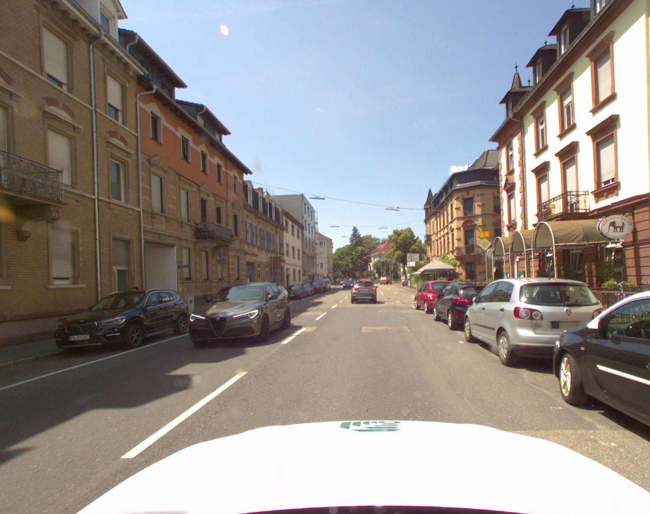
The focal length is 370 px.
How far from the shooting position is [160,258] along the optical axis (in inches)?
815

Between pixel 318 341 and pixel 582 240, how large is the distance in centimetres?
1053

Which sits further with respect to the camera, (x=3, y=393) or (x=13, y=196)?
(x=13, y=196)

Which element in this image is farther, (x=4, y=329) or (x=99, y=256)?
(x=99, y=256)

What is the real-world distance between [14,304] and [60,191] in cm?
345

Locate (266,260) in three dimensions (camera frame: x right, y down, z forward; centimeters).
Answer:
(-561, 45, 3843)

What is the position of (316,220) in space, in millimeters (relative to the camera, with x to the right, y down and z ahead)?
(-1109, -6767, 72179)

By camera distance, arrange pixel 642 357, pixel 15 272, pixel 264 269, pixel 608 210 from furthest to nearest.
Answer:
pixel 264 269 > pixel 608 210 > pixel 15 272 > pixel 642 357

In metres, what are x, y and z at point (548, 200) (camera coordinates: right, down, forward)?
(10.69, -2.65, 16.84)

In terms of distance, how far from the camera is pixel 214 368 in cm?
697

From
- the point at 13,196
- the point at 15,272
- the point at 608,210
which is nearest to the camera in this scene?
the point at 13,196

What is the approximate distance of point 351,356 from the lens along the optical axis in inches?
293

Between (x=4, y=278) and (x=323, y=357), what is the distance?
9786mm

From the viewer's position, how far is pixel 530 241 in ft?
51.3

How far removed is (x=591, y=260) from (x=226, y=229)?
67.1 feet

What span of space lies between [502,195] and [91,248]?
23598mm

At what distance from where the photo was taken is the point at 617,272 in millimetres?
13042

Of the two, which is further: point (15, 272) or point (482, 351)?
point (15, 272)

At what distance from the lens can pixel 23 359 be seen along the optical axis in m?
9.56

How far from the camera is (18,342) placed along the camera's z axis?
1173 cm

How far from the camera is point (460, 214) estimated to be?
39.3 meters

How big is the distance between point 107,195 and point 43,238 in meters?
3.39

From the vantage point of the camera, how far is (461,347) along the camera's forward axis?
7.93 meters
